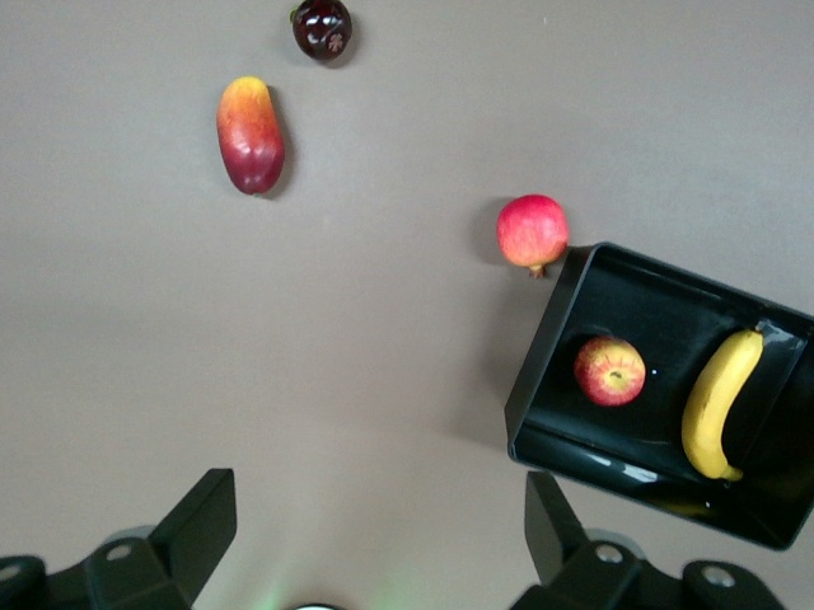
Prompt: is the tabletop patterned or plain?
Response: it's plain, with no real pattern on it.

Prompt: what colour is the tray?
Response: the tray is black.

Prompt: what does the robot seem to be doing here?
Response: it looks like it's sorting fruit into a container.

Prompt: What is the depth value of the banana at pixel (716,404)? Use centimetres.
Response: 55.1 cm.

Prompt: depth from camera for the box at pixel (542,369)
Use centimetres.
Response: 49.8 cm.

Prompt: I'm curious how wide the thing at pixel (609,371) is. Use centimetres.
Response: 7.8 cm.

